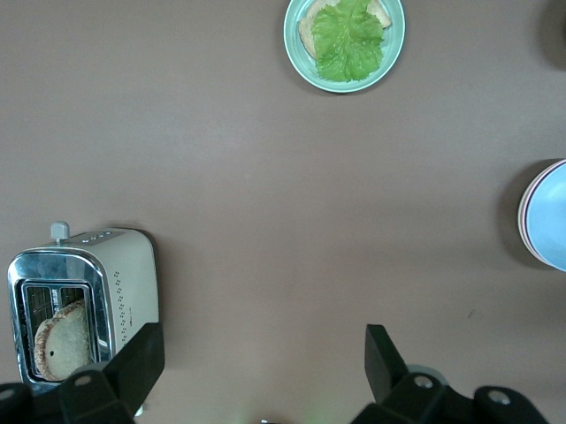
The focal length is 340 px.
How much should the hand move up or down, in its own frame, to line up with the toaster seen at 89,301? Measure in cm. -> 9.0 down
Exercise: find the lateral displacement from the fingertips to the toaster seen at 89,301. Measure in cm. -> 27.3 left
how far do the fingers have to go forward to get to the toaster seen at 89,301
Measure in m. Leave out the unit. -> 0.320
